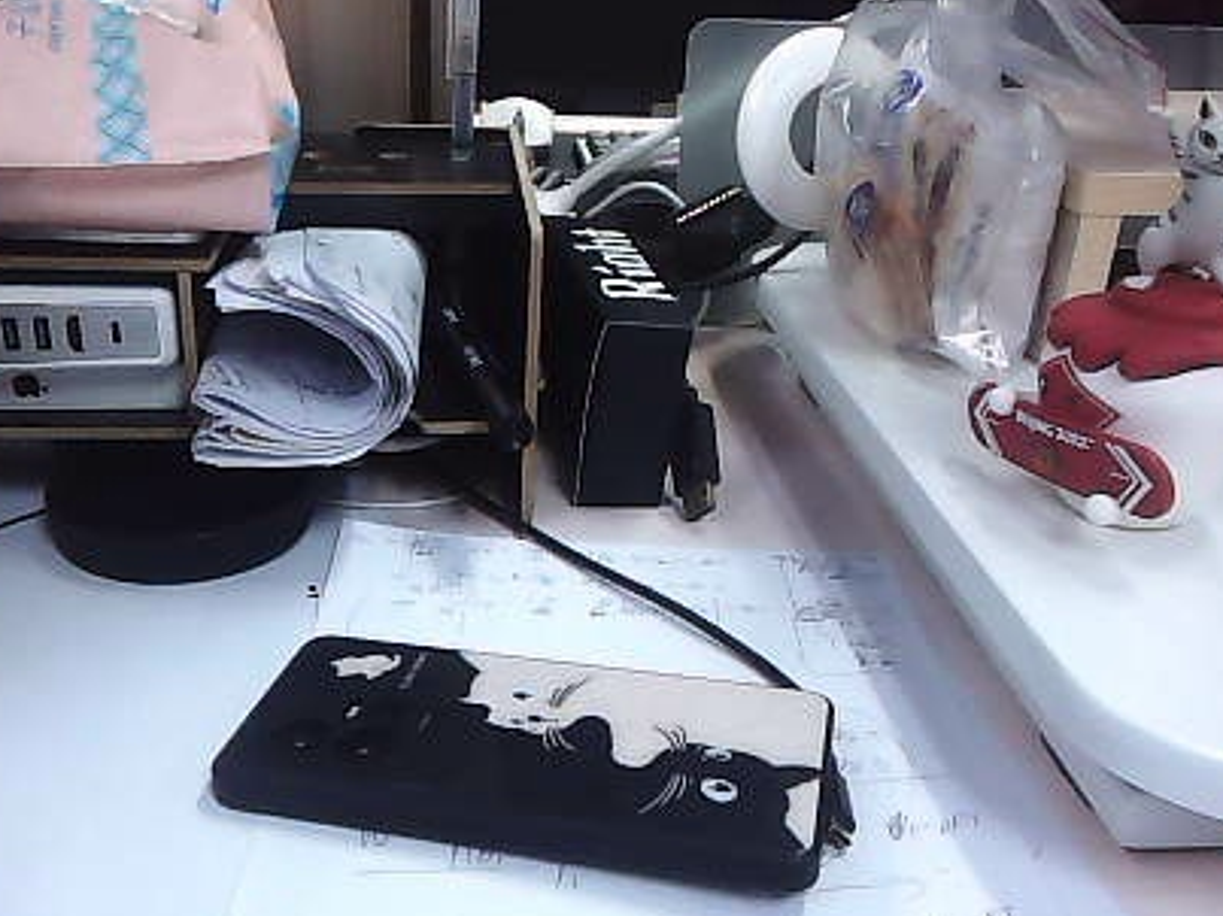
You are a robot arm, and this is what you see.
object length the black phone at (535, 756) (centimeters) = 17
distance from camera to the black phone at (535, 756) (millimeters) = 386
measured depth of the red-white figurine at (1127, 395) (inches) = 15
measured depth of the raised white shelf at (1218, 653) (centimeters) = 37
